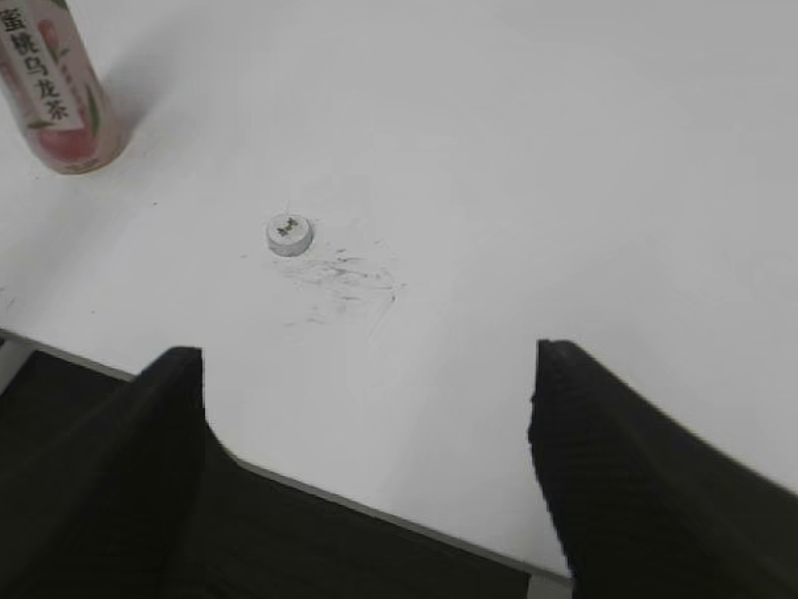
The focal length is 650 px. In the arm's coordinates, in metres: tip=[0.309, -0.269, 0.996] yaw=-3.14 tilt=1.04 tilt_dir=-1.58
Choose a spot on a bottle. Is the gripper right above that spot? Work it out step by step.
Bottle: at (11, 3)
Going straight down, the gripper lands at: (355, 590)
Error right in the picture ≈ -0.197 m
Error up in the picture ≈ 0.285 m
Picture right, in the arm's axes = (cos(yaw), sin(yaw)) = (cos(-3.14), sin(-3.14)) = (-1.000, -0.002)
Picture up, in the arm's axes = (-sin(yaw), cos(yaw)) = (0.002, -1.000)
Move = error right · picture right + error up · picture up = -0.197 · (-1.000, -0.002) + 0.285 · (0.002, -1.000) = (0.198, -0.285) m
New position = tip + move = (0.309, -0.269) + (0.198, -0.285) = (0.507, -0.554) m
Length of the move = √(0.198² + (-0.285)²) = 0.347 m
Lined up (within 0.02 m)? 0.347 ≥ 0.02, so no
